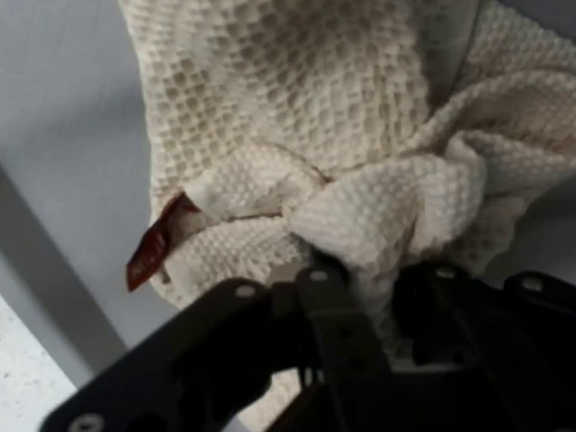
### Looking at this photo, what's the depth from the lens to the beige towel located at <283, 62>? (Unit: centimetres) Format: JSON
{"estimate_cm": 13.0}

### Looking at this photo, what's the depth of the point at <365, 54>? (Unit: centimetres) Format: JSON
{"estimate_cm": 13.2}

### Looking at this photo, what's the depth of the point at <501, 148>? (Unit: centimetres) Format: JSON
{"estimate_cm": 13.8}

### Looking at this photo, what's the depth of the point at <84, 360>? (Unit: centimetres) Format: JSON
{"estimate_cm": 20.0}

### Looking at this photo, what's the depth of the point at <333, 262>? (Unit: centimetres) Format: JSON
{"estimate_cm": 13.7}

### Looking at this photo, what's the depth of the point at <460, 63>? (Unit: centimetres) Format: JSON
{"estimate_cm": 14.5}

